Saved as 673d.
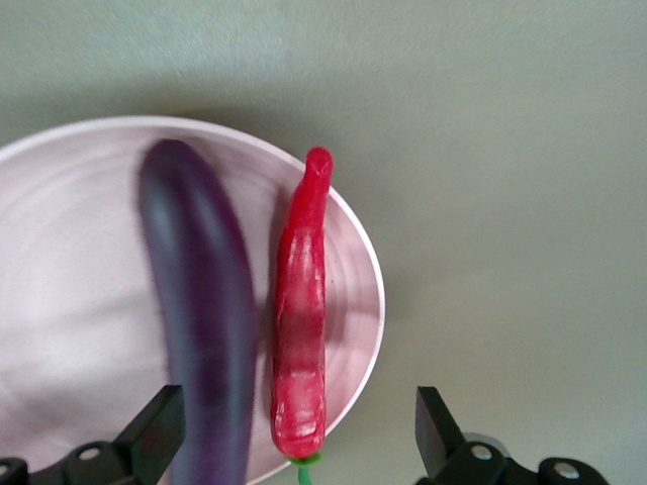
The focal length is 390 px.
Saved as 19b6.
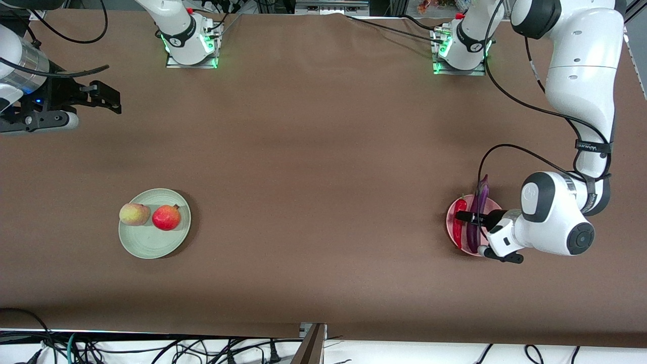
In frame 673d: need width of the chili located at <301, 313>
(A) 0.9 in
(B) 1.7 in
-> (A)
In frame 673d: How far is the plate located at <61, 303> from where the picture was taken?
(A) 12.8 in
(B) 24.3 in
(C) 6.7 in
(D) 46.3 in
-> (C)
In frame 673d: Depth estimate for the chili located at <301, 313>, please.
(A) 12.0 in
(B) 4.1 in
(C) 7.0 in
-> (C)
